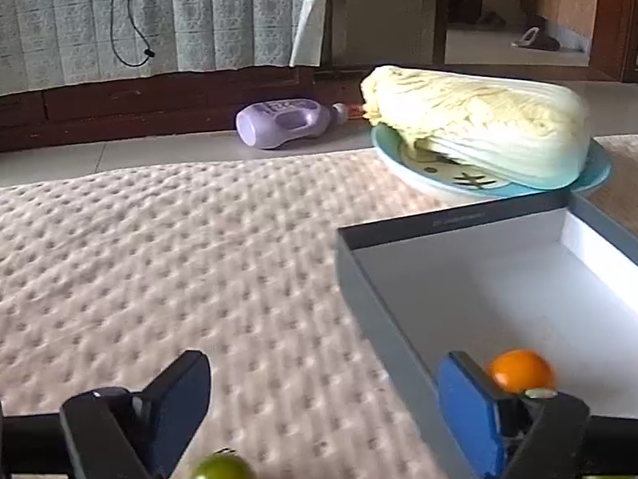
Identify the direction, left or right, in which the orange @ column 520, row 371 must move to be horizontally centred in the picture. Answer: left
If someone dragged the cabbage to the orange @ column 520, row 371, would that drag bring the object closer to the camera or farther from it? Answer: closer
Which side of the image would the cabbage move toward on its way to the plate @ column 409, row 168, the left or the right? Answer: left
is the cabbage more than 10cm across
Write 1 for yes and 0 for no. Answer: 0
Suppose the orange @ column 520, row 371 doesn't move. Would the plate @ column 409, row 168 have to travel farther from the camera or closer to the camera to reach it? Answer: closer
